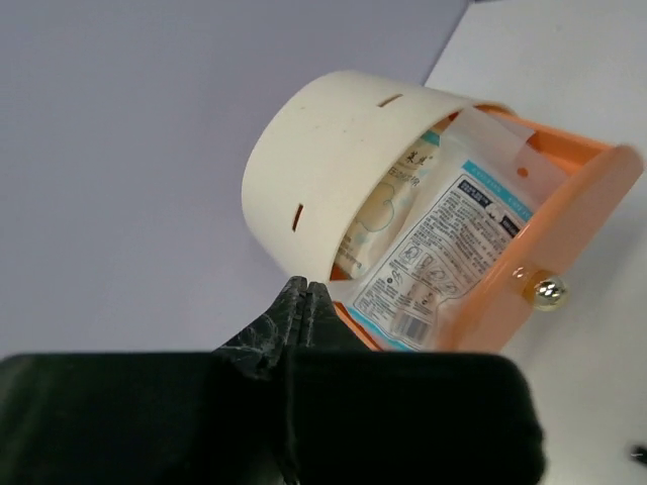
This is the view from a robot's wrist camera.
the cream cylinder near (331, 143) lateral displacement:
1.0 cm to the right
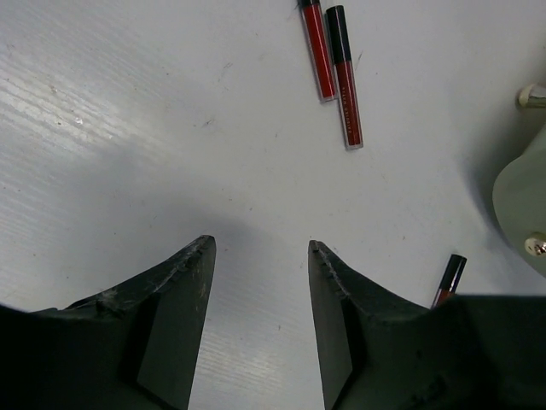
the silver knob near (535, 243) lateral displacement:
24.9 cm to the right
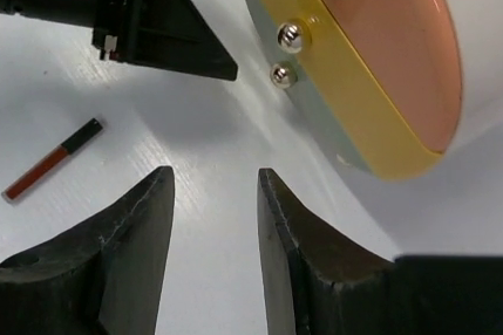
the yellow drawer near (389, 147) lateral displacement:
9.7 cm to the right
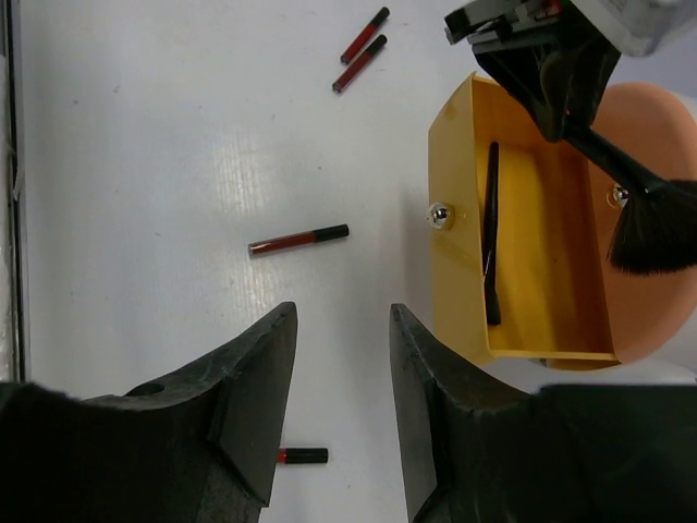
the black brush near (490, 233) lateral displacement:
12.1 cm to the right
